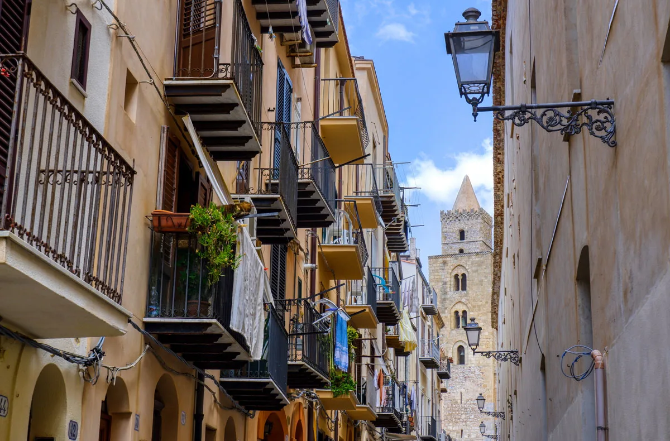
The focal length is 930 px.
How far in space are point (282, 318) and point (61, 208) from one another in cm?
979

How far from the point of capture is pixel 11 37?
7.62 metres

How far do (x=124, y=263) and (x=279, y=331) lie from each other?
6576mm

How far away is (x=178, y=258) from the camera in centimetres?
1081

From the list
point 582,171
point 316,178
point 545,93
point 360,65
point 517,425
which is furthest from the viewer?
point 360,65

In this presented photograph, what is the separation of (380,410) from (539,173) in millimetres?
20108

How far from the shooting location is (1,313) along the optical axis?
725 centimetres

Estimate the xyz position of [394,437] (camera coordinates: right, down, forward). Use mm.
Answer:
(2445, 8919, 38219)

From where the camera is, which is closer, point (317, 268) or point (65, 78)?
point (65, 78)

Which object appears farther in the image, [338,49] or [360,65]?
[360,65]

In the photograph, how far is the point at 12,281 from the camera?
21.1 ft

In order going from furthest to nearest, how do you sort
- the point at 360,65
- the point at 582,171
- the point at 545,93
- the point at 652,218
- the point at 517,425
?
the point at 360,65
the point at 517,425
the point at 545,93
the point at 582,171
the point at 652,218

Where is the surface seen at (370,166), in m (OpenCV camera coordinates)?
(1.22, -1.87, 32.00)

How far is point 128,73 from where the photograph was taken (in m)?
10.2

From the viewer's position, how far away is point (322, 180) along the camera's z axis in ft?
64.2

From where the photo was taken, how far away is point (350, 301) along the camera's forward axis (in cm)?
2784

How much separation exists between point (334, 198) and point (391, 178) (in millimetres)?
11242

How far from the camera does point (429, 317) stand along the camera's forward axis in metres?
64.2

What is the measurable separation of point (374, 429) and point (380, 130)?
452 inches

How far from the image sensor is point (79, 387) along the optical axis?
28.6ft

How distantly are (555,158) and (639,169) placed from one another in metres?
5.32

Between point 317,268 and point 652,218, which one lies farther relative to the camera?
point 317,268

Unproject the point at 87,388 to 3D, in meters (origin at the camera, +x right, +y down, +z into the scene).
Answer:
(-2.37, 1.61, 8.91)
